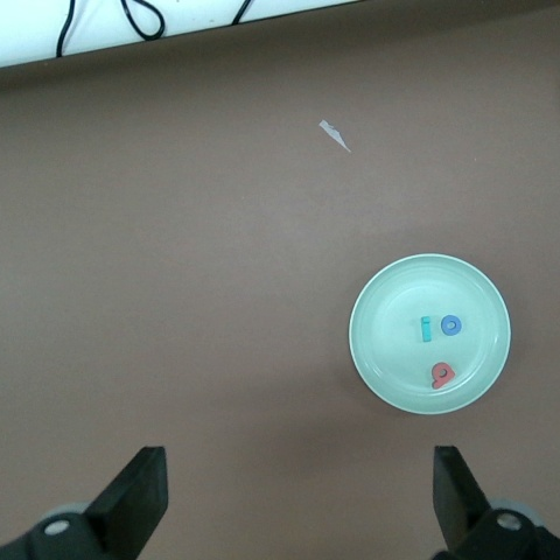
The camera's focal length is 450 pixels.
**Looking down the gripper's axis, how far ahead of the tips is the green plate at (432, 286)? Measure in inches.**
16.1 in or so.

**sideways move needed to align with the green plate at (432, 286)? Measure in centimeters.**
Best guess: 13.8 cm to the right.

